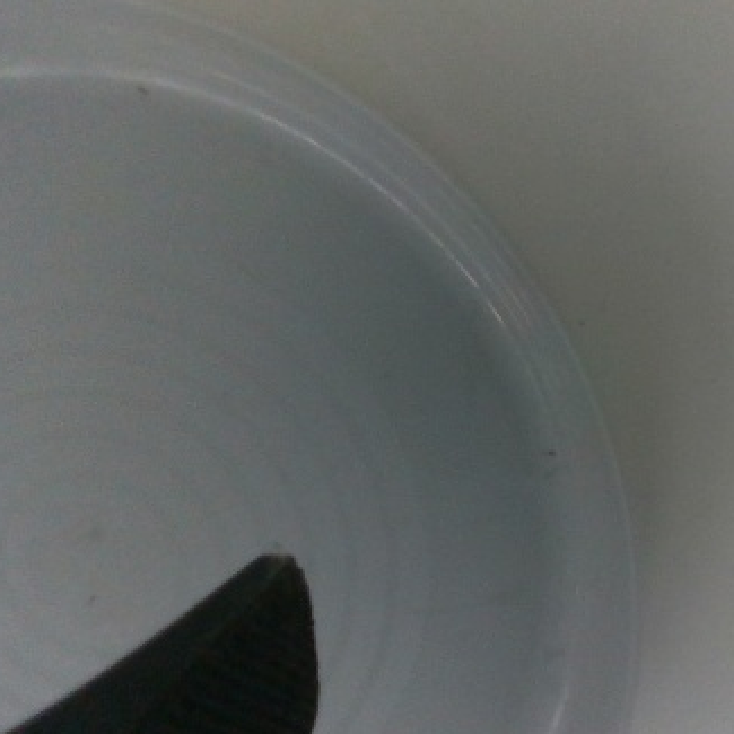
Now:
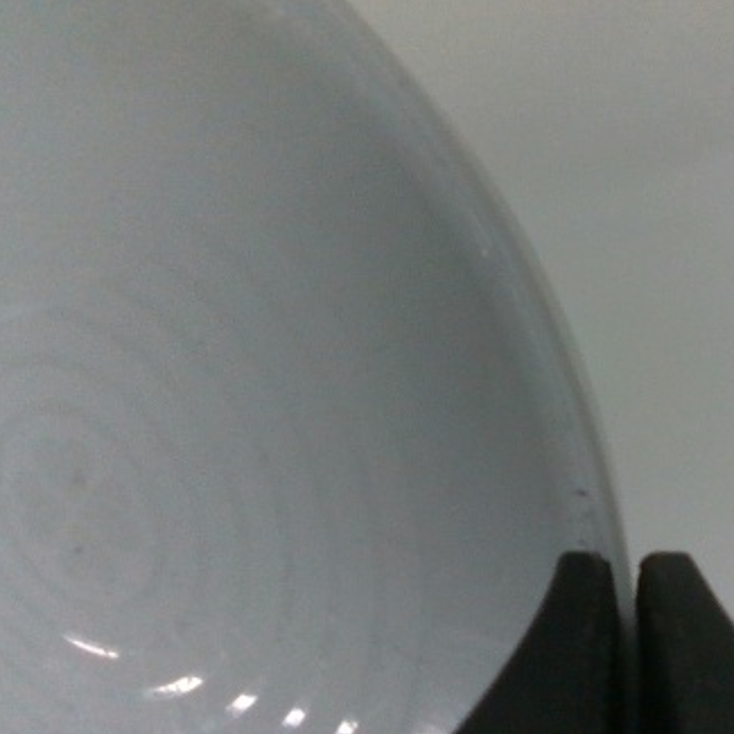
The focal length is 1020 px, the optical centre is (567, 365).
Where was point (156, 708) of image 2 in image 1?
out of view
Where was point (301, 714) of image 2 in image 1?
out of view
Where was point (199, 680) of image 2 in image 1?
out of view
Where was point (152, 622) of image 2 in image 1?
out of view
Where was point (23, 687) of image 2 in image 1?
out of view
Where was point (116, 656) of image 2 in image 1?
out of view
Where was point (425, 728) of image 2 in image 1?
out of view
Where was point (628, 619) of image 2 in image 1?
on the gripper
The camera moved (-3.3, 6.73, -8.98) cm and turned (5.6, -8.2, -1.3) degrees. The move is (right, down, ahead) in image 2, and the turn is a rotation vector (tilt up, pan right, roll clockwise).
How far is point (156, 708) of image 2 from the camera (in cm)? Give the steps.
Match in image 1: out of view, so can't triangulate
Estimated depth ≈ 14.8 cm
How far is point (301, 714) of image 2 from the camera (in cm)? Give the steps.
Match in image 1: out of view, so can't triangulate
Estimated depth ≈ 14.5 cm
